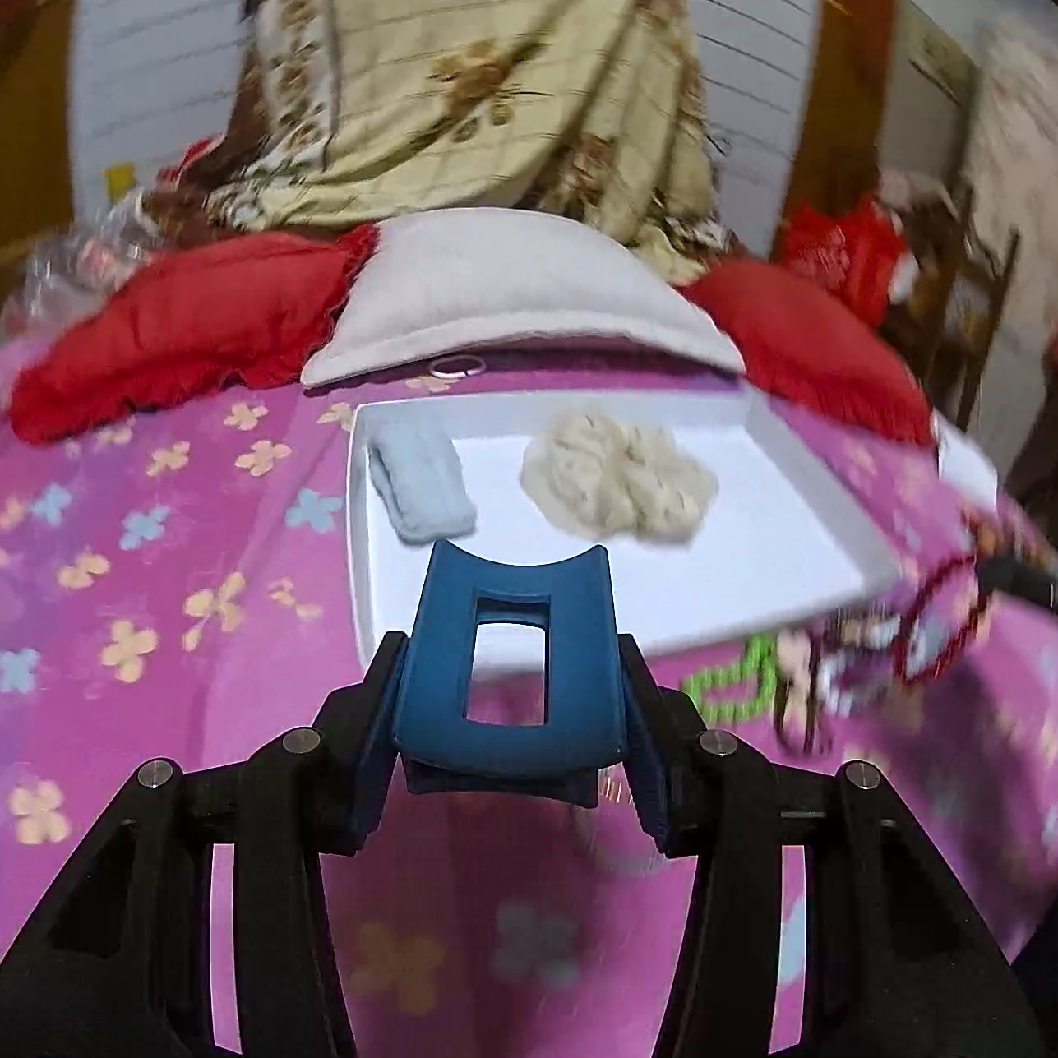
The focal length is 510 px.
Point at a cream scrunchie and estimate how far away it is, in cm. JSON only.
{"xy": [616, 483], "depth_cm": 28.5}
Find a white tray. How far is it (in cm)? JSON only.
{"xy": [826, 475], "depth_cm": 33.3}
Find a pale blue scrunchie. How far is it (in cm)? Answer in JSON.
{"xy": [423, 492], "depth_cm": 27.0}
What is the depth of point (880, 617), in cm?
27.3
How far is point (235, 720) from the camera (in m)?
0.197
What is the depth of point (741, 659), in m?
0.246
